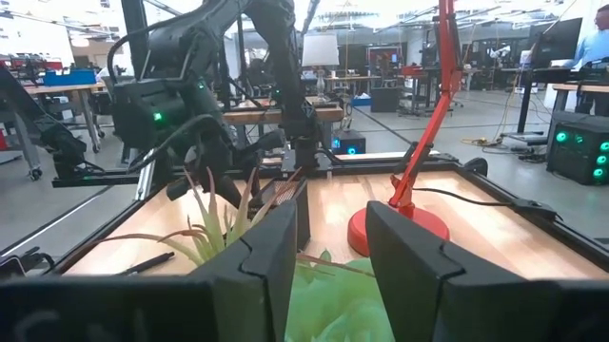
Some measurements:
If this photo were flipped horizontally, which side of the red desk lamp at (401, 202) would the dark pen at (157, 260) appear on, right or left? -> Right
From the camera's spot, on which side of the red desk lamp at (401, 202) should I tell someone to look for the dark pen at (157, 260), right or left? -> Left
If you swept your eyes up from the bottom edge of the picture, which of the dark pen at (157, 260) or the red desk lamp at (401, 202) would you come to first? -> The dark pen
